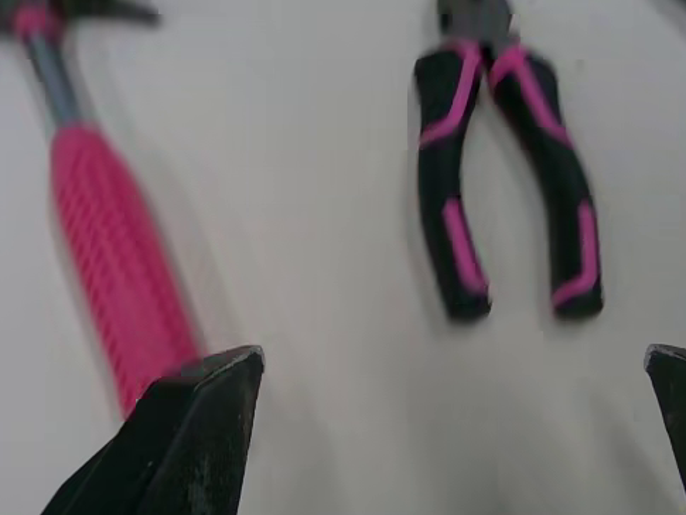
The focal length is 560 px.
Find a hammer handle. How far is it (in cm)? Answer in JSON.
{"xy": [105, 251], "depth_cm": 14.1}
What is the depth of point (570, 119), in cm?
19.4
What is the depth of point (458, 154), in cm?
16.9
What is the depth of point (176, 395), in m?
0.071
